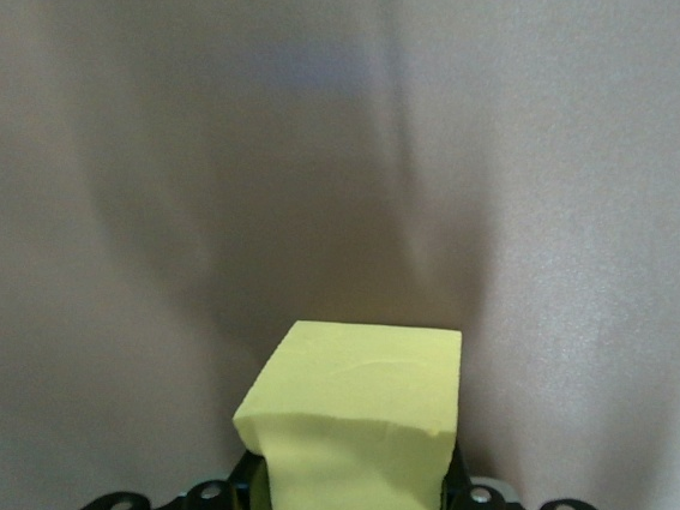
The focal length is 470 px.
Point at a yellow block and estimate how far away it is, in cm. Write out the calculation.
Pixel: (350, 409)
Edges: (246, 445), (450, 456)
Apparent span = √((450 - 246)² + (456 - 445)²) = 204 px
True span ≈ 5.7 cm
Distance from the camera = focal length · true span / apparent span = 470 · 5.7 / 204 = 13.1 cm
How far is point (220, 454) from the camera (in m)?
0.209
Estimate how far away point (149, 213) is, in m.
0.173
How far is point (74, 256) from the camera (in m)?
0.184
